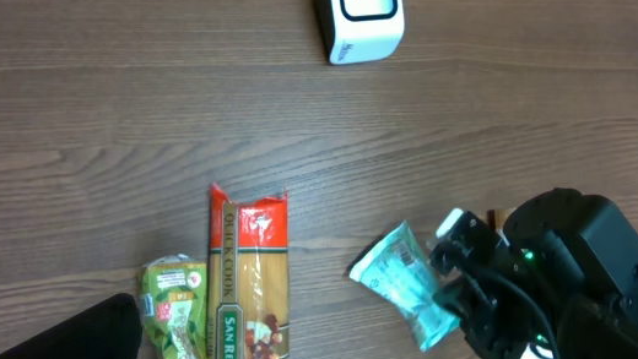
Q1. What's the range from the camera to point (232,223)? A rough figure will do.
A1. approx. 40 centimeters

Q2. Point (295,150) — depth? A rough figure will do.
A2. approx. 47 centimeters

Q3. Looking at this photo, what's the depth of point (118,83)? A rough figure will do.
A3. approx. 44 centimeters

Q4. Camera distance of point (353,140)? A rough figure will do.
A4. approx. 49 centimeters

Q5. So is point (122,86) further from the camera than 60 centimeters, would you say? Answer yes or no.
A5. no

